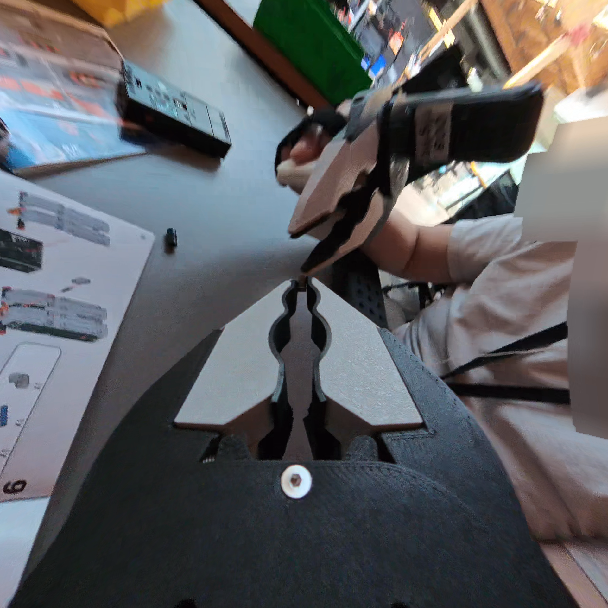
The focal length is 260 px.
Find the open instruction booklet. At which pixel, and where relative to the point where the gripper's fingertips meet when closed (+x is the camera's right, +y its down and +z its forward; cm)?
(66, 312), offset (-14.8, 2.0, 0.6)

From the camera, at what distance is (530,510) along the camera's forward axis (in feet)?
0.829

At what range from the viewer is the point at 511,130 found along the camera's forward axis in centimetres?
16.2

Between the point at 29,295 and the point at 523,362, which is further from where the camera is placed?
the point at 523,362

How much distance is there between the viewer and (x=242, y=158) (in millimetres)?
351

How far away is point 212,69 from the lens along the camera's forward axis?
395mm

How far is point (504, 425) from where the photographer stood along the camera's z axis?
0.913 feet

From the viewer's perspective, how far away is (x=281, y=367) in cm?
8.0

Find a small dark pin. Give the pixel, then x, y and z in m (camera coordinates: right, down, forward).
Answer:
(171, 237), at (-0.116, -0.058, 0.223)

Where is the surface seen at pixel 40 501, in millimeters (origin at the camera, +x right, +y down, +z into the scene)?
(-127, 95, 123)

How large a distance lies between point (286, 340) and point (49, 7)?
1.352 ft

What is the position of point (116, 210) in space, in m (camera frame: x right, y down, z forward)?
(-0.154, -0.077, 0.209)

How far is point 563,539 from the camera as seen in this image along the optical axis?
0.239 m

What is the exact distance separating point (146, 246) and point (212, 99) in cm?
28.6

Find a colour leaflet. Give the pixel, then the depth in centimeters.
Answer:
[49,125], 20.0 centimeters

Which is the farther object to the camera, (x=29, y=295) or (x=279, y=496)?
(x=29, y=295)

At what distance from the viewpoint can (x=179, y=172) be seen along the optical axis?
269 millimetres

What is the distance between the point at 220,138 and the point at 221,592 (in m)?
0.355

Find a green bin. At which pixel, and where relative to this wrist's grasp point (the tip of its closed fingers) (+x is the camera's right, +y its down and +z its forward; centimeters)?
(309, 49), offset (1.3, -54.1, 40.4)

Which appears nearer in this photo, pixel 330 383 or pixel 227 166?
pixel 330 383

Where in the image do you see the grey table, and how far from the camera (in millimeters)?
[213,213], 275 millimeters

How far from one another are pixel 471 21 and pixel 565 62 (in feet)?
5.969
